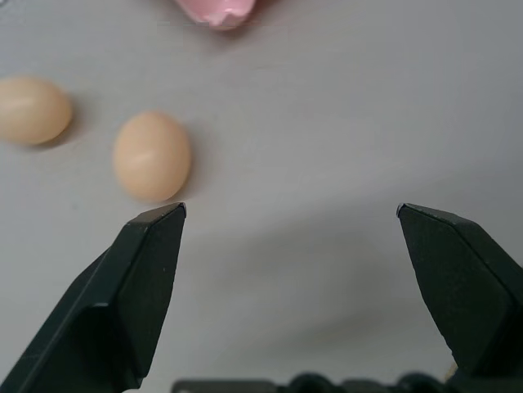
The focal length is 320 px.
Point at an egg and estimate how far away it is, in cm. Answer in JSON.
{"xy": [151, 155], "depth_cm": 15.3}
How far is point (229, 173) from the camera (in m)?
0.171
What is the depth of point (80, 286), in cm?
6.1
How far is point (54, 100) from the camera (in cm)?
17.5
